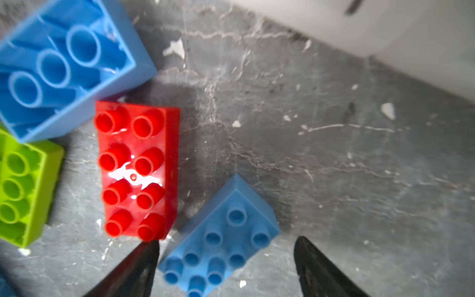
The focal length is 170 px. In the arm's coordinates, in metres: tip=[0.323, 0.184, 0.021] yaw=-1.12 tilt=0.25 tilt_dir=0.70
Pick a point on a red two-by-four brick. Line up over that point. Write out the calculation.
Red two-by-four brick: pixel (137, 160)
Going straight down, the gripper lands at: (225, 243)
Gap right in the picture: about -0.037 m
Gap up in the picture: about 0.049 m
Picture right, in the arm's axes = (cos(yaw), sin(yaw)) = (cos(-1.12), sin(-1.12)) = (0.436, -0.900)
Picture up, in the arm's axes = (-sin(yaw), cos(yaw)) = (0.900, 0.436)
Move = gap right * picture right + gap up * picture up = -0.037 * (0.436, -0.900) + 0.049 * (0.900, 0.436) = (0.028, 0.055) m
New position = tip + move = (0.323, 0.184) + (0.028, 0.055) = (0.351, 0.239) m
Distance to move = sqrt(0.028^2 + 0.055^2) = 0.062 m
Lined up before the move (within 0.02 m)? 0.062 >= 0.02, so no
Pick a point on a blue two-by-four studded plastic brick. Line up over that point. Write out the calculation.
Blue two-by-four studded plastic brick: pixel (75, 58)
Going straight down, the gripper lands at: (225, 243)
Gap right in the picture: about -0.057 m
Gap up in the picture: about 0.088 m
Picture right, in the arm's axes = (cos(yaw), sin(yaw)) = (cos(-1.12), sin(-1.12)) = (0.436, -0.900)
Picture up, in the arm's axes = (-sin(yaw), cos(yaw)) = (0.900, 0.436)
Move = gap right * picture right + gap up * picture up = -0.057 * (0.436, -0.900) + 0.088 * (0.900, 0.436) = (0.054, 0.090) m
New position = tip + move = (0.323, 0.184) + (0.054, 0.090) = (0.377, 0.274) m
Distance to move = sqrt(0.054^2 + 0.090^2) = 0.105 m
Lined up before the move (within 0.02 m)? 0.105 >= 0.02, so no
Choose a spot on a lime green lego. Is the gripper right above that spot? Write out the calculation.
Lime green lego: pixel (30, 164)
Going straight down, the gripper lands at: (225, 243)
Gap right in the picture: about -0.107 m
Gap up in the picture: about 0.042 m
Picture right, in the arm's axes = (cos(yaw), sin(yaw)) = (cos(-1.12), sin(-1.12)) = (0.436, -0.900)
Picture up, in the arm's axes = (-sin(yaw), cos(yaw)) = (0.900, 0.436)
Move = gap right * picture right + gap up * picture up = -0.107 * (0.436, -0.900) + 0.042 * (0.900, 0.436) = (-0.009, 0.115) m
New position = tip + move = (0.323, 0.184) + (-0.009, 0.115) = (0.314, 0.299) m
Distance to move = sqrt((-0.009)^2 + 0.115^2) = 0.115 m
Lined up (within 0.02 m)? 0.115 >= 0.02, so no
